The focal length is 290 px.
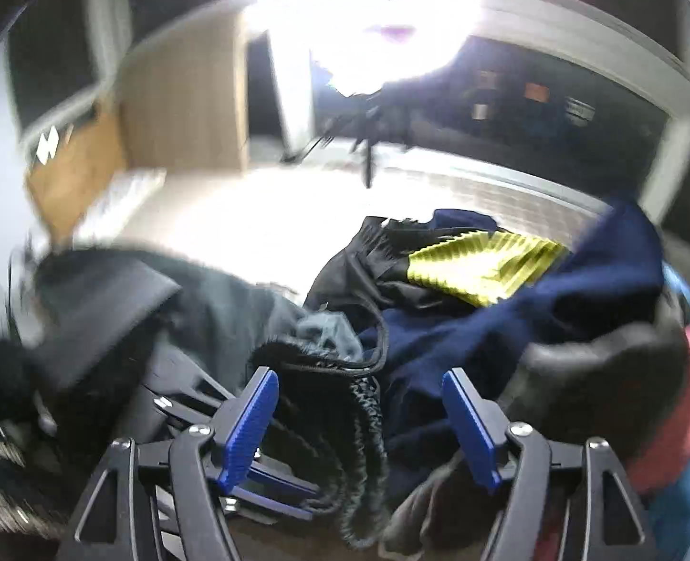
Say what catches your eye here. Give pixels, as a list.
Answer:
- navy garment [526, 320]
- waistband [359, 434]

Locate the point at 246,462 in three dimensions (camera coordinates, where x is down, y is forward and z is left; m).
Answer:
(0.053, 0.071, 0.029)

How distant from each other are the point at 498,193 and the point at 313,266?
0.406 meters

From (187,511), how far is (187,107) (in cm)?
89.5

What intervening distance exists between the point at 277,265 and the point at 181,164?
64.0 cm

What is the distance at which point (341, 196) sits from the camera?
1.802 ft

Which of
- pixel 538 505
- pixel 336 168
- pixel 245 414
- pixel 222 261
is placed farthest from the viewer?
pixel 336 168

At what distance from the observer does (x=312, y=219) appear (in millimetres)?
505

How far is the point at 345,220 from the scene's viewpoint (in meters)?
0.496

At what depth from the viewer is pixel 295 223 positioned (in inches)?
19.78

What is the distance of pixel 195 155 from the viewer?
2.374 ft

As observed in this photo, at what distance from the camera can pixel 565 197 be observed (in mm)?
503

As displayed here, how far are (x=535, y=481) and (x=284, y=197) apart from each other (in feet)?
1.932

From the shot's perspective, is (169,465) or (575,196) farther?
(575,196)

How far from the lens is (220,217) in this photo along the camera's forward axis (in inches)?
21.50

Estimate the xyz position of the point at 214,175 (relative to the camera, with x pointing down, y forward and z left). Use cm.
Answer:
(-28.1, 69.2, 34.6)

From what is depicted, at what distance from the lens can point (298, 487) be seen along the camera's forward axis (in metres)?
0.124

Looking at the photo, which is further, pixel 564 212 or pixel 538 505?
pixel 564 212
